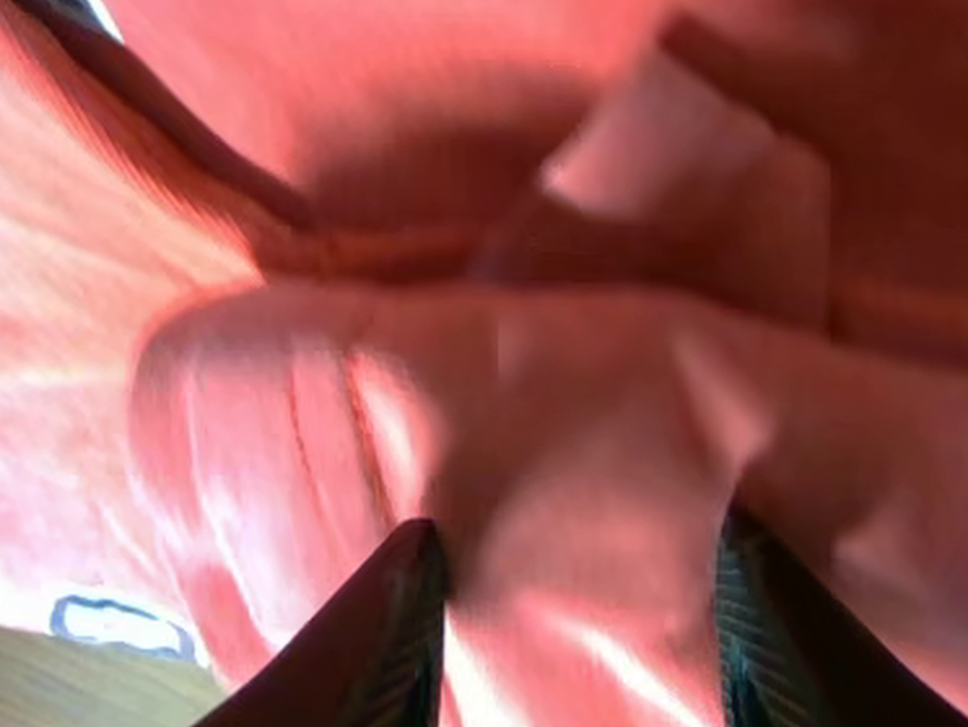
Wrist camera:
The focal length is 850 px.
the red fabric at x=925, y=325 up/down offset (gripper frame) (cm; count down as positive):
-2.3
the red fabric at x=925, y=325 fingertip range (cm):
5.2
